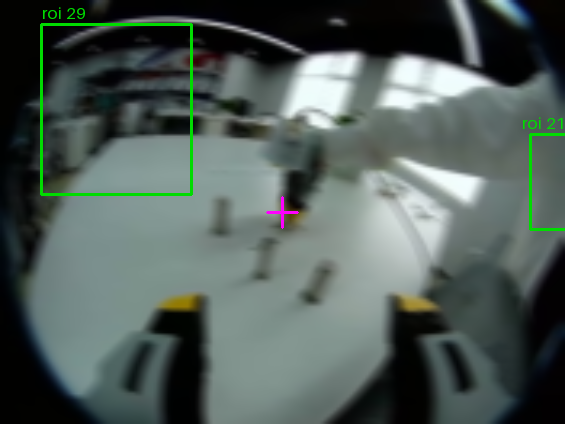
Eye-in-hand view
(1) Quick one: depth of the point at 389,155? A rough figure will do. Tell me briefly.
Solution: Approximately 243 mm.
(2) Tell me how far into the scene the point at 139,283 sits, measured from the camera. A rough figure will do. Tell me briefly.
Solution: The depth is 160 mm.
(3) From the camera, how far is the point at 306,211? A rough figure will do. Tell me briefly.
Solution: That's 455 mm.
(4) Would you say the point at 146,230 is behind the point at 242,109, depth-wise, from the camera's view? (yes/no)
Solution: no
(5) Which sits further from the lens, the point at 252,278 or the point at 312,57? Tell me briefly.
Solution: I think the point at 312,57.
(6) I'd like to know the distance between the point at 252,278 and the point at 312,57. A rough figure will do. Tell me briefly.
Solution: 4842 mm or so.
